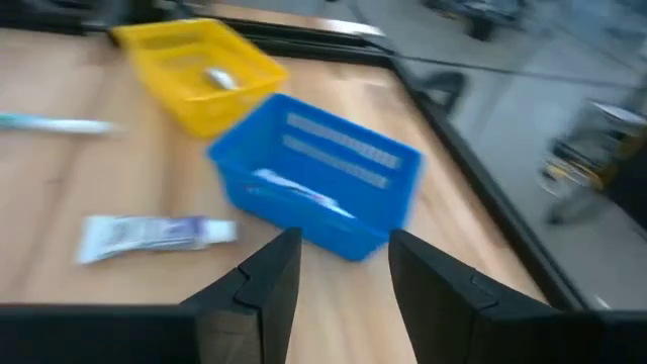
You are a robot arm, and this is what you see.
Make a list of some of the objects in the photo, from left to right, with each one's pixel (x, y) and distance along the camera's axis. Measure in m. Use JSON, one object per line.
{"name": "white object", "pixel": [48, 126], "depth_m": 0.287}
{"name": "white object", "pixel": [104, 237], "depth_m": 0.223}
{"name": "yellow plastic basket", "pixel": [172, 59], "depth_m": 0.384}
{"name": "white object", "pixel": [219, 77], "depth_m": 0.385}
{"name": "white object", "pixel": [268, 175], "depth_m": 0.308}
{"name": "blue plastic basket", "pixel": [370, 175], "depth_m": 0.320}
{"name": "white object", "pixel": [630, 117], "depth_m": 2.390}

